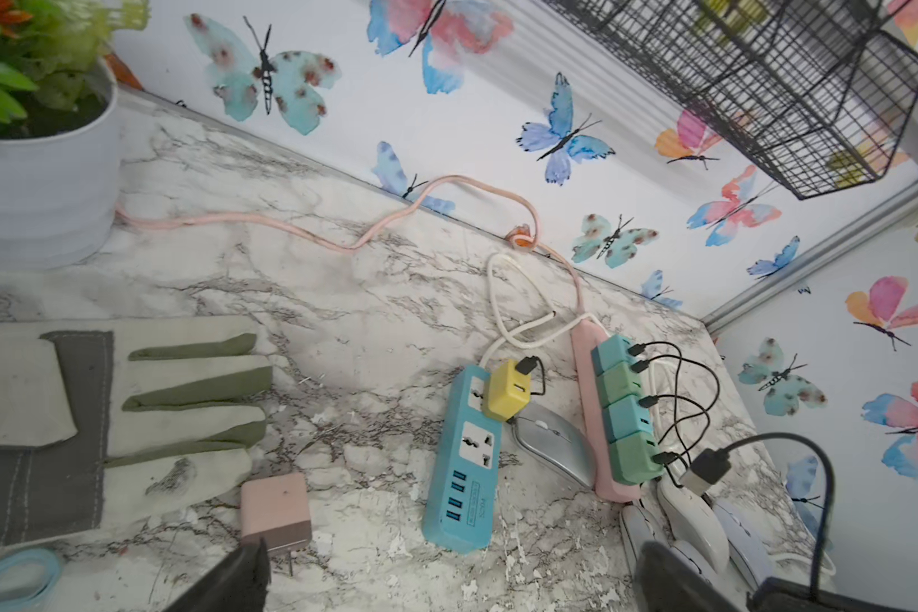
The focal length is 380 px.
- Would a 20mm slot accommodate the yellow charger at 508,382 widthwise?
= no
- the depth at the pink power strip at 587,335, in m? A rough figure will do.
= 0.52
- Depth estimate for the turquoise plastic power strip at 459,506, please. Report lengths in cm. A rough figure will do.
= 31
